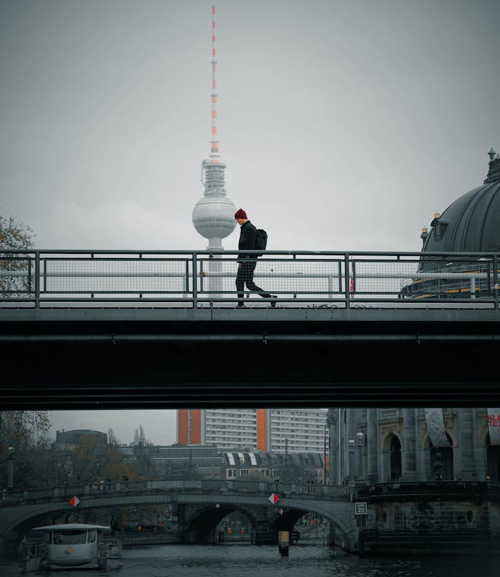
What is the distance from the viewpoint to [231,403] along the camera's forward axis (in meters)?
30.4

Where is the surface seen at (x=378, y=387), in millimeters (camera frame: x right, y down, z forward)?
(2911, 2235, 24921)

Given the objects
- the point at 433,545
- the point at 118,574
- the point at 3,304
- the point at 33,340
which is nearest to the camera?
the point at 33,340

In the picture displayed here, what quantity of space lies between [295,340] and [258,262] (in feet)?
11.5

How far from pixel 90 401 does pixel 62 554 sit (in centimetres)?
3818

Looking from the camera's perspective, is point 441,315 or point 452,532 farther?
point 452,532

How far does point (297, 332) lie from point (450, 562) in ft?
155

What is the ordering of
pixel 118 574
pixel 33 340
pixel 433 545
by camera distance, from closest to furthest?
pixel 33 340 < pixel 118 574 < pixel 433 545

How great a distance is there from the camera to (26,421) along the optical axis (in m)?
65.5

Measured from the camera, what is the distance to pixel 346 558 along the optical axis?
7785 cm

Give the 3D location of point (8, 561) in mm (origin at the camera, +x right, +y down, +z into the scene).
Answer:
(-17158, 19379, 78256)

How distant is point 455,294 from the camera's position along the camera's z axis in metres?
28.1

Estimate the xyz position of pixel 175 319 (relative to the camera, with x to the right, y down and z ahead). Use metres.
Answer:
(-1.53, 0.64, 22.70)

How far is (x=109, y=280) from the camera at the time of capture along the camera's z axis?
25.6m

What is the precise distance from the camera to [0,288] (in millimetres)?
51142

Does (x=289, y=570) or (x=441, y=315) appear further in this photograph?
(x=289, y=570)

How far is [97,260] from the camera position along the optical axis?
83.7ft

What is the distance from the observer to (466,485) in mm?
78681

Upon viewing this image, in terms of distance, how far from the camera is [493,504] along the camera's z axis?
255 feet

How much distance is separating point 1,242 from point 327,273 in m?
36.2

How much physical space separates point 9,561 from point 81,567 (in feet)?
48.0

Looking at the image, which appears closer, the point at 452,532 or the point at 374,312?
the point at 374,312

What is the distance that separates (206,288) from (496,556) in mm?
50840
